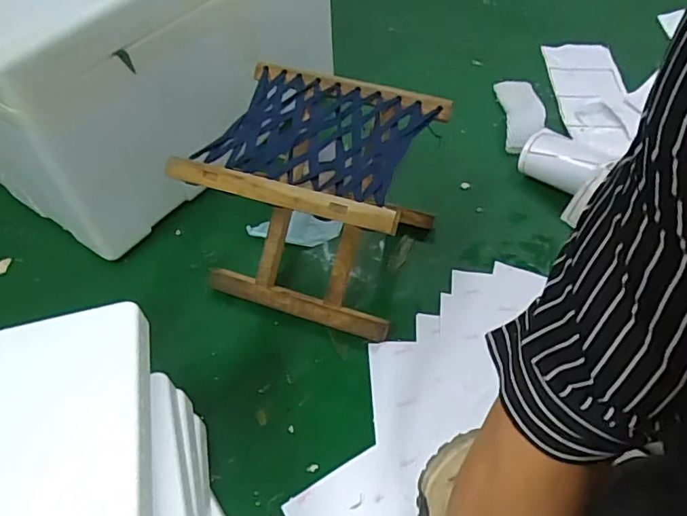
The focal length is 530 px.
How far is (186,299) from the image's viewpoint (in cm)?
80.0

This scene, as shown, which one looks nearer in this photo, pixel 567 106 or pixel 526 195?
pixel 526 195

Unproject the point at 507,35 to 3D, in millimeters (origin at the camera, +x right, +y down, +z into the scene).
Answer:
(384, -521, 1235)

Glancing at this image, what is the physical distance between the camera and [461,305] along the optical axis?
76.6 centimetres

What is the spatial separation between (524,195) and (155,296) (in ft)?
2.065

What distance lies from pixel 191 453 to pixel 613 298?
0.440 meters

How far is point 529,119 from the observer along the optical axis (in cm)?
98.4

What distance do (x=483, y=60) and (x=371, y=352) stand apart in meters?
0.778

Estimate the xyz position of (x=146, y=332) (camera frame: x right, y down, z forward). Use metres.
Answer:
(-0.192, 0.072, 0.512)

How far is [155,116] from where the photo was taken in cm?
78.0

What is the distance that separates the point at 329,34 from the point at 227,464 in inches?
34.75

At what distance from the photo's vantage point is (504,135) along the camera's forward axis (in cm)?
101.5

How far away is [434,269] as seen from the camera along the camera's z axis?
0.810m

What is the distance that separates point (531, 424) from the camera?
297 mm

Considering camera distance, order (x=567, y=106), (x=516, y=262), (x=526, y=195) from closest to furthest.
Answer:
(x=516, y=262), (x=526, y=195), (x=567, y=106)

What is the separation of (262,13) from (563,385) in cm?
95.4

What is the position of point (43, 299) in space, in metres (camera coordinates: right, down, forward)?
(-0.463, 0.065, 0.814)

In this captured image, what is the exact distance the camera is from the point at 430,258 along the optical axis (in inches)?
32.55

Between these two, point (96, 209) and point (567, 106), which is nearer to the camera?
point (96, 209)

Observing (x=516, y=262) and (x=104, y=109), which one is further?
(x=516, y=262)

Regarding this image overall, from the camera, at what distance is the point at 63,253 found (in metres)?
0.846

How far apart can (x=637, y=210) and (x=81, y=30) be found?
0.625 meters

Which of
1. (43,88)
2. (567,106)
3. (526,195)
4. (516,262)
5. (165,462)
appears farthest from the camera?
(567,106)
